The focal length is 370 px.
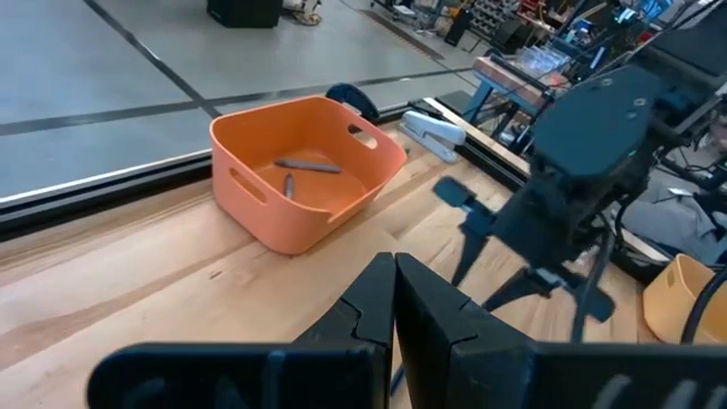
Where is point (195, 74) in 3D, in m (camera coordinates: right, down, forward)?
(-1.080, -0.847, 2.322)

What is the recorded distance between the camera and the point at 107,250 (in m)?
0.292

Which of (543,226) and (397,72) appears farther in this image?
(397,72)

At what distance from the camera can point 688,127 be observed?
0.780 ft

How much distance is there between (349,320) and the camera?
0.065 meters

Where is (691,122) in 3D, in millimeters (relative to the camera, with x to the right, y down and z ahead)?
(212, -56, 237)

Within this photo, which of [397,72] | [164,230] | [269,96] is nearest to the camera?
[164,230]

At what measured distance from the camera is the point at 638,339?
0.485 m

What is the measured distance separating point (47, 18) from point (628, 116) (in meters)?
2.983

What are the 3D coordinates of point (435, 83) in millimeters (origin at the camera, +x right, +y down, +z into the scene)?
(784, -1397, 4131)

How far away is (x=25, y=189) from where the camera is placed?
1287mm

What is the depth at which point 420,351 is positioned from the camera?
75mm

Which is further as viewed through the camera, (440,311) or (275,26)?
(275,26)

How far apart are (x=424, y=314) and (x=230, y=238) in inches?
12.28

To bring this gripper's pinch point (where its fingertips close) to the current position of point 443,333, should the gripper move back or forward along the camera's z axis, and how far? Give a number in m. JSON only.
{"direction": "back", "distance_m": 0.048}

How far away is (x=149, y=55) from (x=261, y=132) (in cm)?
240.3

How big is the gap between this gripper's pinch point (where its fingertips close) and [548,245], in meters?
0.210

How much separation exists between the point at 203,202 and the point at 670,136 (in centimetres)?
38.7

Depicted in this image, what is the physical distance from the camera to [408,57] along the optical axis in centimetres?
452.7

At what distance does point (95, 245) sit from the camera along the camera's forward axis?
0.291m

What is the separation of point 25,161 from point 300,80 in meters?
1.857

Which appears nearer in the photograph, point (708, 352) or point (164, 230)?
point (708, 352)

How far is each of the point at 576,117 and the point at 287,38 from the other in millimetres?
3655

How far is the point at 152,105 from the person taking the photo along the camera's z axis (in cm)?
192.8

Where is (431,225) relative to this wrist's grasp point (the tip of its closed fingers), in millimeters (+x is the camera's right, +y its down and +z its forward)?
(77, 5, 385)

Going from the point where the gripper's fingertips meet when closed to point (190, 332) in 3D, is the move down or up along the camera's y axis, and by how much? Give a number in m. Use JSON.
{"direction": "down", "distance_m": 0.073}

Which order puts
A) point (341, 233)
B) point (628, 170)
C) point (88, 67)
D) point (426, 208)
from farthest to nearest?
point (88, 67), point (426, 208), point (341, 233), point (628, 170)
